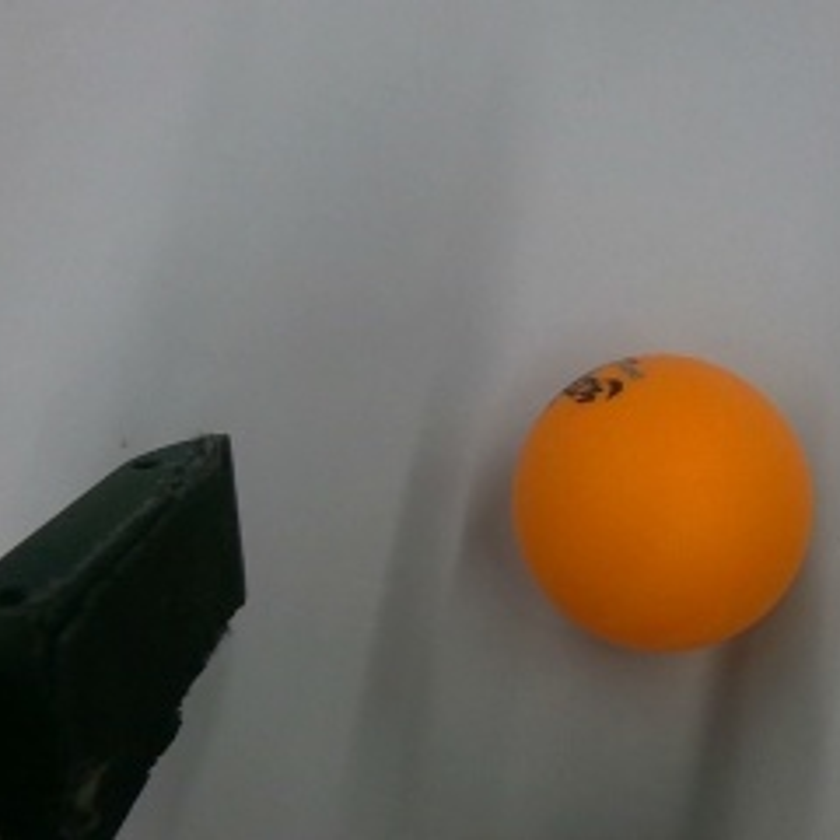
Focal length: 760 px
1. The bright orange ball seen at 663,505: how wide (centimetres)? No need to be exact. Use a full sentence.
The bright orange ball seen at 663,505 is roughly 4 centimetres across.
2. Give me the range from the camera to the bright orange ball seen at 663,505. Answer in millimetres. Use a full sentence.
The camera sees the bright orange ball seen at 663,505 at a depth of 92 millimetres.
